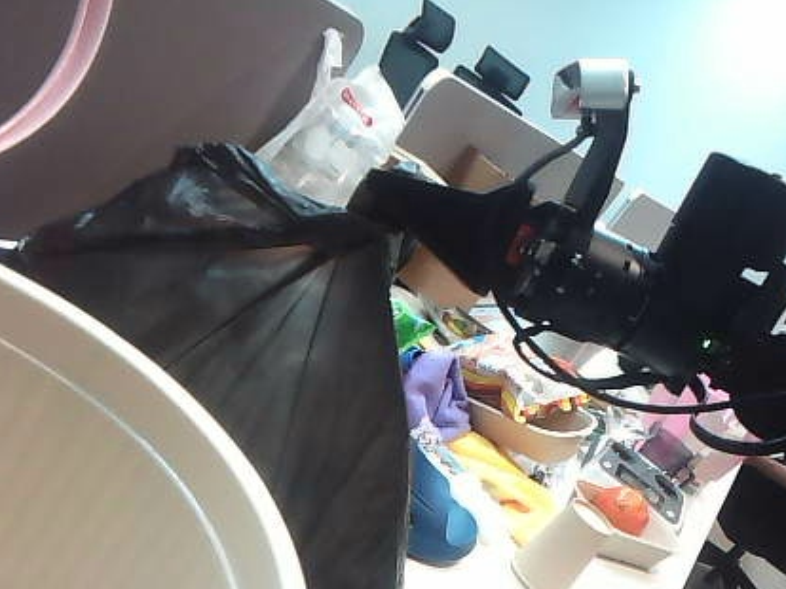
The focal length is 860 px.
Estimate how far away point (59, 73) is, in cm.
34.2
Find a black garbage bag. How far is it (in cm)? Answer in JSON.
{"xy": [251, 287], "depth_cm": 46.4}
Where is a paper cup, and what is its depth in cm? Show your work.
Position in the image: (559, 553)
Opposite edges: (527, 588), (601, 514)
Apparent size = sqrt((601 - 527)^2 + (588 - 514)^2) = 105 px
Physical size ≈ 11.1 cm
Distance from the camera = focal length * physical size / apparent size = 860 * 11.1 / 105 = 90.9 cm
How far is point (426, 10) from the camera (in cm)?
337.9
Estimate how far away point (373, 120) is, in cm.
96.4
